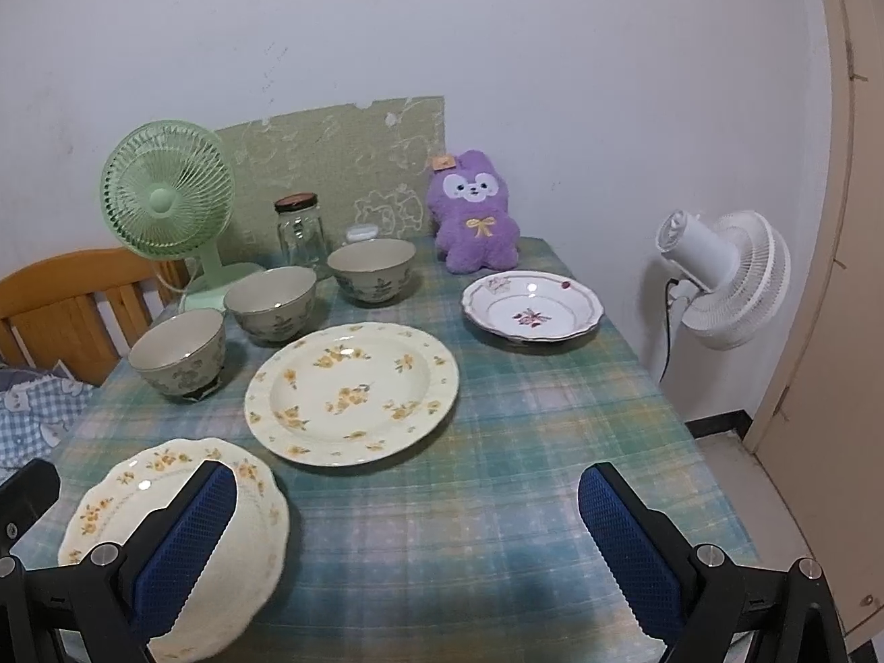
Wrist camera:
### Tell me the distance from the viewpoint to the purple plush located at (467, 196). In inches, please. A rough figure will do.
About 25 in.

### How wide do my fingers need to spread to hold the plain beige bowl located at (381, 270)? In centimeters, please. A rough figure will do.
10 cm

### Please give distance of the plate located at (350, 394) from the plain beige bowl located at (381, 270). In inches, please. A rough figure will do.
7 in

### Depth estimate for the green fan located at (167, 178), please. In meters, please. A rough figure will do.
Depth: 0.47 m.

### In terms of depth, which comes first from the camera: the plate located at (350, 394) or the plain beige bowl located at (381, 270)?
The plate is in front.

